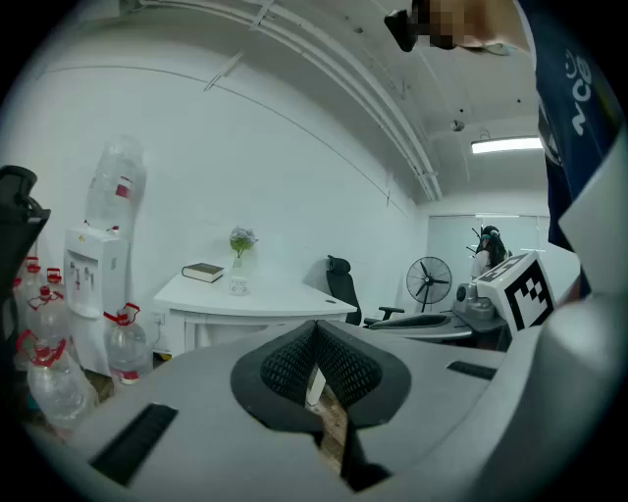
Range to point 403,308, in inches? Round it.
106 in
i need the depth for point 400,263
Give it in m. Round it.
2.54 m
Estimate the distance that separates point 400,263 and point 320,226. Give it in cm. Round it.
196 cm
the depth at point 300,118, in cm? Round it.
121 cm
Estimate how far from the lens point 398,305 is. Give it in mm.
2693 mm
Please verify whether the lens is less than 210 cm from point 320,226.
Yep
